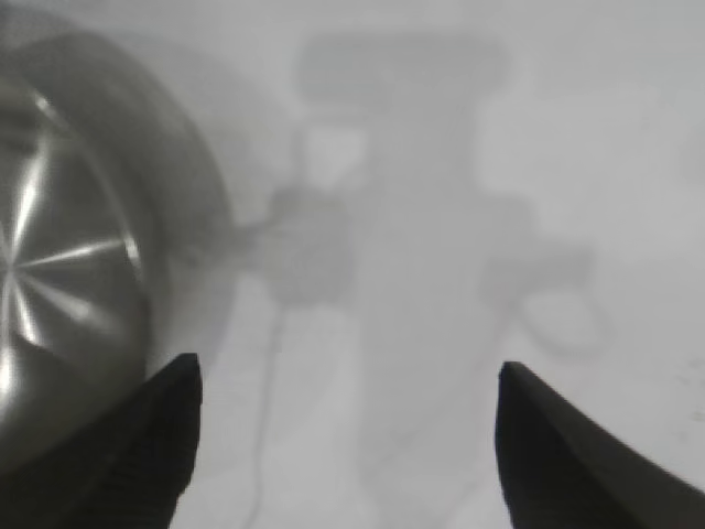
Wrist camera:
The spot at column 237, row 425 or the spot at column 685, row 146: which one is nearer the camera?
the spot at column 685, row 146
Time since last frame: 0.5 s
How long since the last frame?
It has been 0.5 s since the last frame.
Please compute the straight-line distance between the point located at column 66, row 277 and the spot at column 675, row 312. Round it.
31 centimetres
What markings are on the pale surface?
Blurry grey shadows or reflections
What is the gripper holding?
The gripper isn't holding anything.
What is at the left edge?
A round, shiny metal bowl or pot
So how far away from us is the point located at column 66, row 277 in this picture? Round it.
30 centimetres
